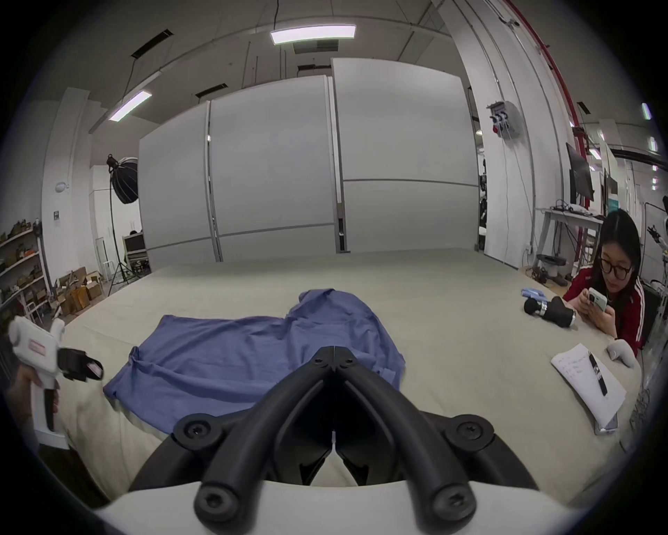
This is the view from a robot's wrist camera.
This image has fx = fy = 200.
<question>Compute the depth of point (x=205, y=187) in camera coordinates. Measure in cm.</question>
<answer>Around 129.8 cm</answer>
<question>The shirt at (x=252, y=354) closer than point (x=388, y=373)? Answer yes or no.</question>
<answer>No</answer>
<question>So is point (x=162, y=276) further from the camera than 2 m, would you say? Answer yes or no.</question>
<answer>No</answer>
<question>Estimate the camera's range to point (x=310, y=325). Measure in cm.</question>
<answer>Around 42.9 cm</answer>
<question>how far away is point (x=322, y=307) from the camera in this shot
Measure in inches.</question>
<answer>Around 19.7 in</answer>
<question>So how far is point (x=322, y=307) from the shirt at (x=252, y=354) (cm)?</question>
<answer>Around 21.2 cm</answer>
